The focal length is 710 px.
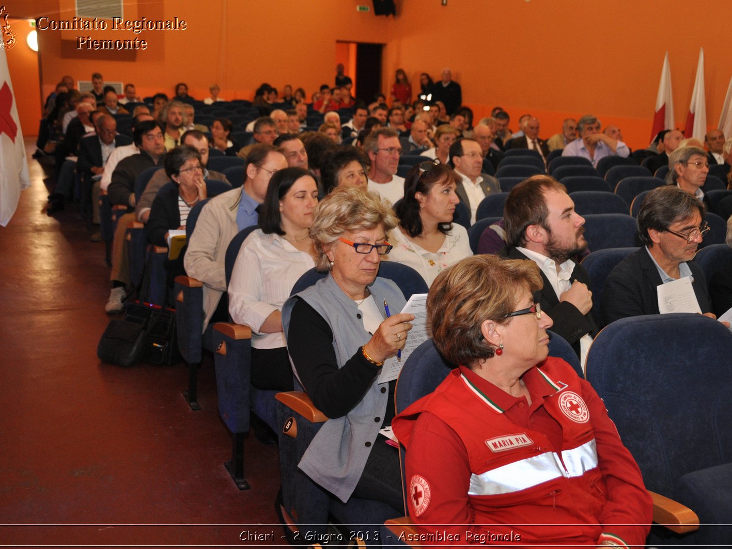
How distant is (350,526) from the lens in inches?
79.2

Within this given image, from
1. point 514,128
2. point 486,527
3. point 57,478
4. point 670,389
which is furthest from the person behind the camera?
point 514,128

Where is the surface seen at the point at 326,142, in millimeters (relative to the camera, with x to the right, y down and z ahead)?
(-272, -916, 4934)

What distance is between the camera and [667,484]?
1869mm

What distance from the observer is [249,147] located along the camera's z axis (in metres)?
6.30

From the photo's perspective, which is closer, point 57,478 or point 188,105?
point 57,478

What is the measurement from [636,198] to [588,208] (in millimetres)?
417

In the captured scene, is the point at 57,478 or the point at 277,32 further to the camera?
the point at 277,32

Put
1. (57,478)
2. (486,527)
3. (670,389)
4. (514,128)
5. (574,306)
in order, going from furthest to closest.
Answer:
(514,128), (57,478), (574,306), (670,389), (486,527)

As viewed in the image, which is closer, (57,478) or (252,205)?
(57,478)

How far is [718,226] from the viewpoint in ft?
12.8

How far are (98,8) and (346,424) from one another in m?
12.1

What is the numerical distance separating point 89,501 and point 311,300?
4.01ft

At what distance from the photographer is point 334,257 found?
2181mm

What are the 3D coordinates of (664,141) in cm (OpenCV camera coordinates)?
(313, -139, 737)

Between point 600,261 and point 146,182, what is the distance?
328cm

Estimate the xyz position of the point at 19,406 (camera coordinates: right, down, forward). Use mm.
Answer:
(-1618, 618, 3349)

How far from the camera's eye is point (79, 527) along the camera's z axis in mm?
2409

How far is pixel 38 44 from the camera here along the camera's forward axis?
1510 centimetres

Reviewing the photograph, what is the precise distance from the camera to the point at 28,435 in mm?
3064

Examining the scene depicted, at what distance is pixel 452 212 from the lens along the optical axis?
10.3ft

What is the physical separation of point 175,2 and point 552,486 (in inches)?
622

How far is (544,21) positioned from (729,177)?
8.73 m
